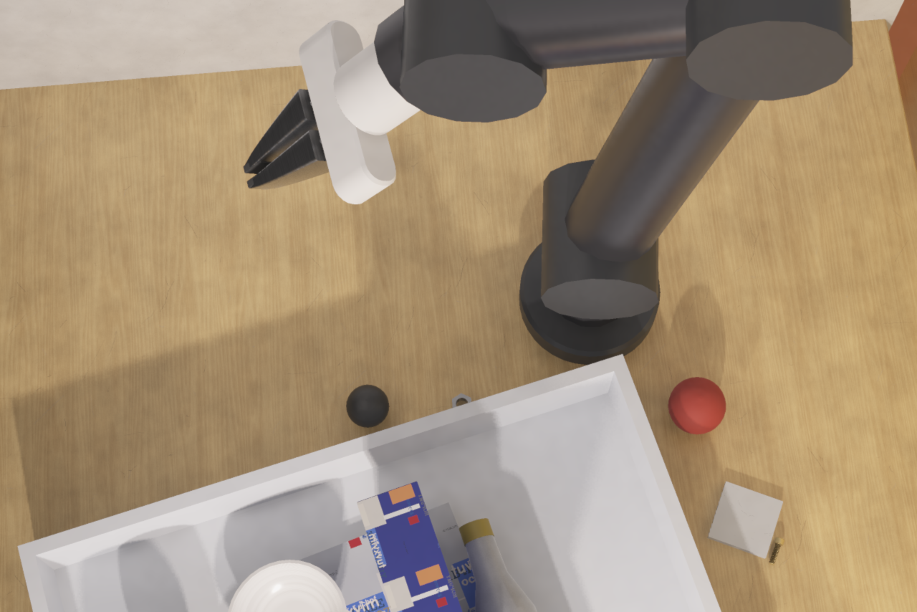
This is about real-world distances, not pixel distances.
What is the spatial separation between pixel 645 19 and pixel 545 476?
2.041 feet

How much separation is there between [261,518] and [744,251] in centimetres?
56.7

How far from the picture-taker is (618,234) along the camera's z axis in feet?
4.519

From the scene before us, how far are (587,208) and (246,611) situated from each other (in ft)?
1.643

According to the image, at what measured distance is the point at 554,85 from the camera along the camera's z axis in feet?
5.689

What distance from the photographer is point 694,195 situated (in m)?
1.689

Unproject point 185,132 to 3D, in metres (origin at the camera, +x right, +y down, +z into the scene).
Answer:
(-0.294, -0.187, 1.717)

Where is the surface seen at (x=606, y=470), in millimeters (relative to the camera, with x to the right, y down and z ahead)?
(147, 163, 1585)

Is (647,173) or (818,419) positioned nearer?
(647,173)

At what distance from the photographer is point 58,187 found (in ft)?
5.562

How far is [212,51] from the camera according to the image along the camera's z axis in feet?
5.571

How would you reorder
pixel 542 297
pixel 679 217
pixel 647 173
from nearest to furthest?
1. pixel 647 173
2. pixel 542 297
3. pixel 679 217

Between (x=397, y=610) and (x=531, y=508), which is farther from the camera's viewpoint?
(x=531, y=508)

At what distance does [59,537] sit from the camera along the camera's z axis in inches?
58.71

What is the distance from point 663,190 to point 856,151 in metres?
0.500

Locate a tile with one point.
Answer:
[745, 519]

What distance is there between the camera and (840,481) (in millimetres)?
1583

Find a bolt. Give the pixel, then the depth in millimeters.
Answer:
(776, 550), 1553 millimeters

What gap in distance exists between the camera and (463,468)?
158.6 cm
